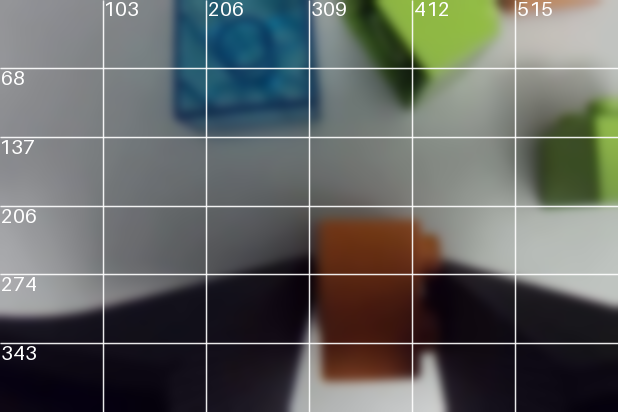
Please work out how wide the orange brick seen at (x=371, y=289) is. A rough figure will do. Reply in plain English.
I'd put it at 20 millimeters.
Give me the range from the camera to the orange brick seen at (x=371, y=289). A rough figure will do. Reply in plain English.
About 88 millimeters.
